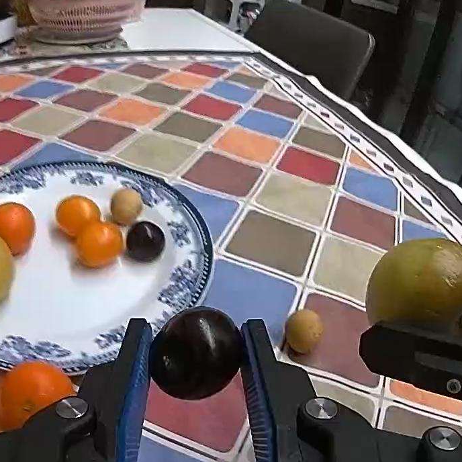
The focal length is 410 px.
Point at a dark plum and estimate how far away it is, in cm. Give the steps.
Position in the image: (196, 351)
Edges: (161, 389), (231, 319)
Span in pixels = sqrt((231 - 161)^2 + (389 - 319)^2) = 99 px
True span: about 2.8 cm
Distance = focal length * true span / span in pixels = 410 * 2.8 / 99 = 11.6 cm
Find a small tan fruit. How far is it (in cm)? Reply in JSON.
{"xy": [303, 331], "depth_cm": 24.6}
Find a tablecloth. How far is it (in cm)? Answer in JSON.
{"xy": [434, 200], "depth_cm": 43.6}
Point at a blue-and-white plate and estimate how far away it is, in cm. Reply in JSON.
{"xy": [187, 271], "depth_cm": 28.6}
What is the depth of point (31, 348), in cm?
22.3
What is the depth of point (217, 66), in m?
0.698
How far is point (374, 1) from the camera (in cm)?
189.1
